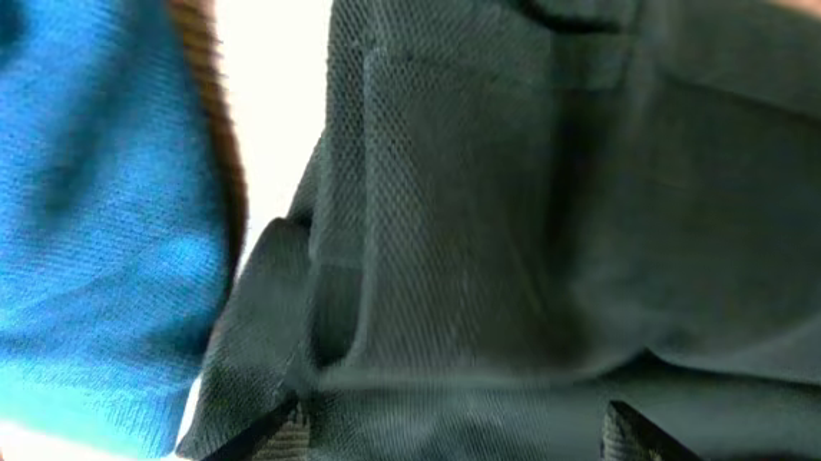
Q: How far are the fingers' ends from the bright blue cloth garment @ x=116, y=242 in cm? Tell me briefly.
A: Close to 7.0 cm.
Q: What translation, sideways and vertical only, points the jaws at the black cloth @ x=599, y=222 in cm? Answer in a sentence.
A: Correction is 2.9 cm to the right and 3.7 cm up.
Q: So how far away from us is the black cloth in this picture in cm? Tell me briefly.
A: 9.5 cm or so.
